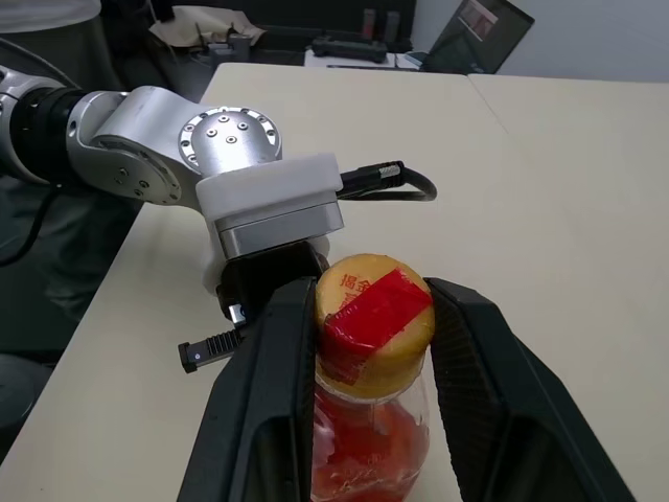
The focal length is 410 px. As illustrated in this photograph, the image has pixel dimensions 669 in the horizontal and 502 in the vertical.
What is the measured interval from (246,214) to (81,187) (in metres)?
0.183

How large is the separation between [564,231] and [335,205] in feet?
0.974

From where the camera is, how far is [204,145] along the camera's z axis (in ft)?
0.667

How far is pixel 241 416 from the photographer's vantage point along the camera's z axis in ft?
0.201

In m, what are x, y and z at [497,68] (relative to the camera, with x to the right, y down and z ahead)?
(0.335, -0.361, 0.812)

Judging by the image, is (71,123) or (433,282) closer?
(433,282)

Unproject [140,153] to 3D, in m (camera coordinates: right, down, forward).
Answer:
(-0.097, -0.051, 0.213)

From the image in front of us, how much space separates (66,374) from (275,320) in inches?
9.95

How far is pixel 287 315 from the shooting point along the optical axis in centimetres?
7.7

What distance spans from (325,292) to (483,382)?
1.43 inches

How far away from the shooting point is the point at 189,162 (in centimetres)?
20.1

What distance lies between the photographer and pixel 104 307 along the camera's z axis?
298mm

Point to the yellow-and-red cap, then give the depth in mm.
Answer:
(375, 303), 85 mm

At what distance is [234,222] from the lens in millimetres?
141

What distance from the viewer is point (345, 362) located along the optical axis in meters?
0.086

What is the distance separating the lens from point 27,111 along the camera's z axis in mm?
244

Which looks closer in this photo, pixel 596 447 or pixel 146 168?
pixel 596 447
